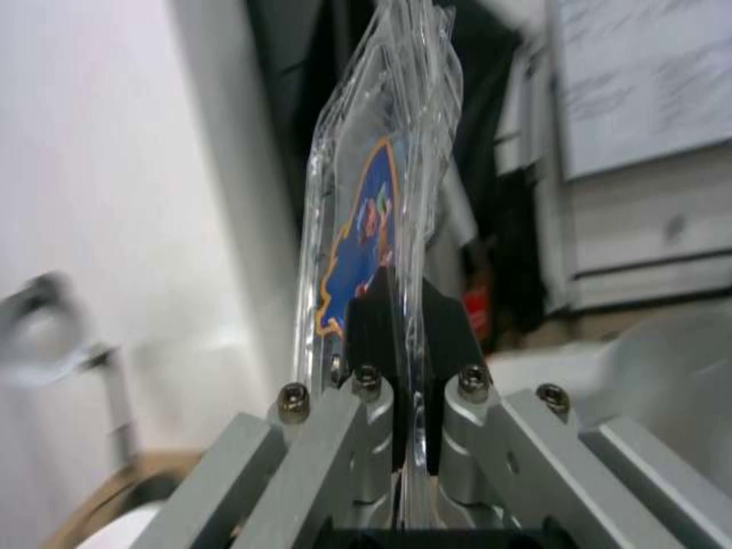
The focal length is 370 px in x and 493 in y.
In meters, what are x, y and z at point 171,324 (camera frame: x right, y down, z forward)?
(-0.446, 0.079, 0.841)

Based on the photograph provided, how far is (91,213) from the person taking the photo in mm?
826

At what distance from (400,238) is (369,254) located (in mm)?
21

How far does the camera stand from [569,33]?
1.968m

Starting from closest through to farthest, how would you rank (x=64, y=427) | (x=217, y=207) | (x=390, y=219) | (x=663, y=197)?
1. (x=390, y=219)
2. (x=217, y=207)
3. (x=64, y=427)
4. (x=663, y=197)

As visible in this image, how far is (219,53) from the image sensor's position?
75.0 centimetres

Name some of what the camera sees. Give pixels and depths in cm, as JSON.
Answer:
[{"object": "blue label", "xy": [363, 244], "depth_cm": 15.5}]

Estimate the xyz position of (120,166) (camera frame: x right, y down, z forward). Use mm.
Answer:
(-517, -176, 770)

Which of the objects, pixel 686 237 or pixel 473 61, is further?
pixel 686 237

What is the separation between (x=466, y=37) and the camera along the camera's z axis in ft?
3.526

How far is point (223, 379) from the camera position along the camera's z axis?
821 millimetres

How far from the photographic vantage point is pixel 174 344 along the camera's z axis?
33.65 inches

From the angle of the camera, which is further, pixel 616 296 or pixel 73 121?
pixel 616 296

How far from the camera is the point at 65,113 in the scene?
0.775m

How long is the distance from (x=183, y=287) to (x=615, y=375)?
787 mm

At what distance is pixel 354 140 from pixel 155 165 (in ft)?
2.365

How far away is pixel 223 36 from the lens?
0.762 m

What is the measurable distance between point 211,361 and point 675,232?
2789mm
